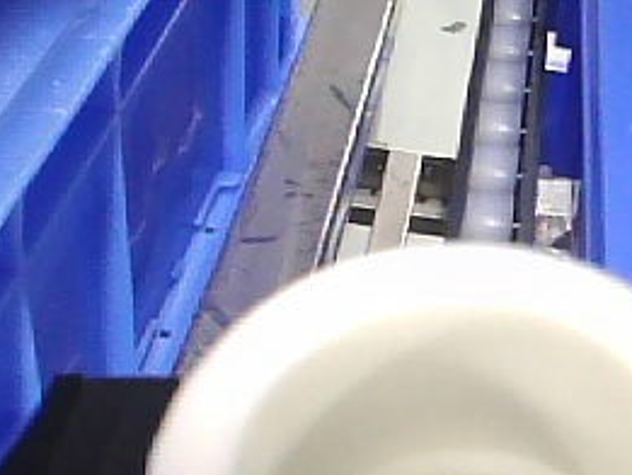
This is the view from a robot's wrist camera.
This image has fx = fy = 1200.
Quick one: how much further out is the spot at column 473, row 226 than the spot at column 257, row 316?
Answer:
That's about 0.419 m.
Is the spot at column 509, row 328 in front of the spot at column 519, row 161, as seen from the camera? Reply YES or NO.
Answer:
YES
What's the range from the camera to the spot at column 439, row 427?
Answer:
Approximately 0.110 m.
